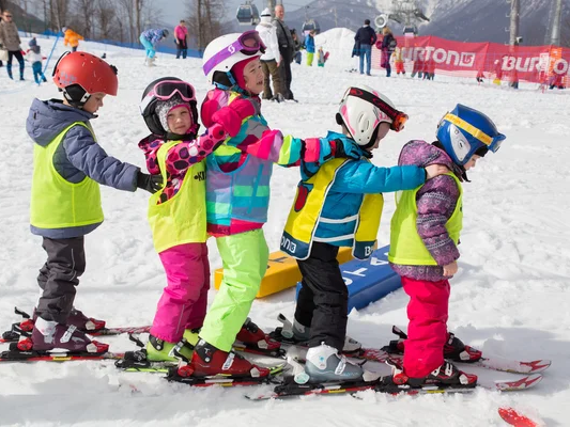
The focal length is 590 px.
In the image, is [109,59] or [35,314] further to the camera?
[109,59]

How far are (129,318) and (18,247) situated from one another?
1.82 m

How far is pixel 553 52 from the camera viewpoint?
79.4ft

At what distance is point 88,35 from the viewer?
185ft

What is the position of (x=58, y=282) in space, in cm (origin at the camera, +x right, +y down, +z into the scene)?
(-131, 40, 338)

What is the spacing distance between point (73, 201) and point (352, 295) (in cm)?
197

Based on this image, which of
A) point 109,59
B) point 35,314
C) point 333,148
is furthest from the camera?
point 109,59

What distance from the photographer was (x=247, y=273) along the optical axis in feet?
10.2

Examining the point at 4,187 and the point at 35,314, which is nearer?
the point at 35,314

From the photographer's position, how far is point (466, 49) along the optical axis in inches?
1079

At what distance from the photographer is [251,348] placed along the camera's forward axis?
3606 millimetres

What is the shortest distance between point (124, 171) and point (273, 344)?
4.62 feet

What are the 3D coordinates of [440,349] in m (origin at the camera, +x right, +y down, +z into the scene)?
(0.81, 0.72, 3.09)

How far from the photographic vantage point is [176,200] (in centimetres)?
306

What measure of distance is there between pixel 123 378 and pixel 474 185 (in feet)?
17.7

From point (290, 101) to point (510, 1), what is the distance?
66.8 ft

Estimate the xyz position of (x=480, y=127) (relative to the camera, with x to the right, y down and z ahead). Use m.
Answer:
(0.97, -0.43, 2.93)

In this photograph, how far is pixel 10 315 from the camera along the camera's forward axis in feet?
13.1

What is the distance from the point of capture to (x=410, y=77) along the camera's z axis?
2554 cm

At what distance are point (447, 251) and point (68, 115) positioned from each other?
214cm

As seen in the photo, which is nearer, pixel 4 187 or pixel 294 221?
pixel 294 221

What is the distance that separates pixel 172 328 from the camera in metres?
3.27

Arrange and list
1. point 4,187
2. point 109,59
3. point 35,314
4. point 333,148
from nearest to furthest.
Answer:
point 333,148 → point 35,314 → point 4,187 → point 109,59
